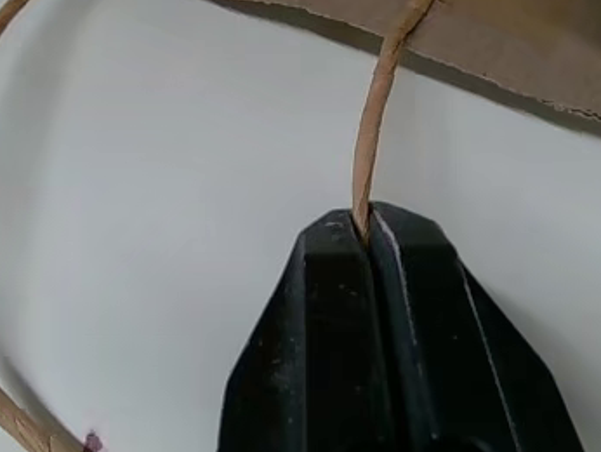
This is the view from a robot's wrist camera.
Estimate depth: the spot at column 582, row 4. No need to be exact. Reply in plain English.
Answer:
From the lens, the spot at column 582, row 4 is about 0.12 m away.
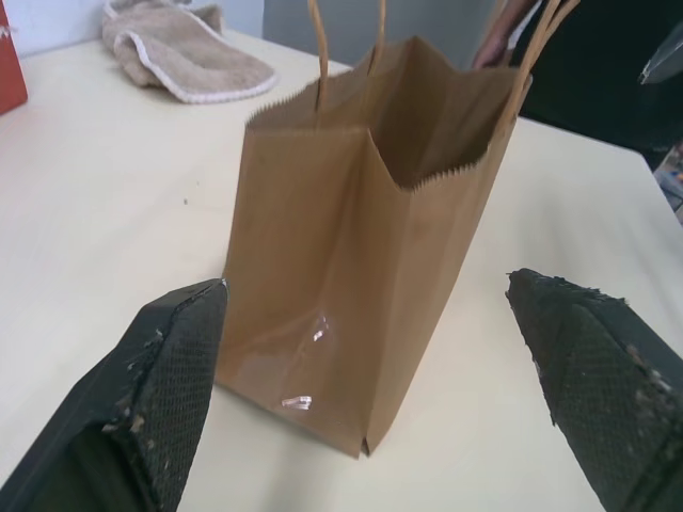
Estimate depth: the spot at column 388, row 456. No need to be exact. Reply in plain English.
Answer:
From the lens, the spot at column 388, row 456 is about 0.22 m away.
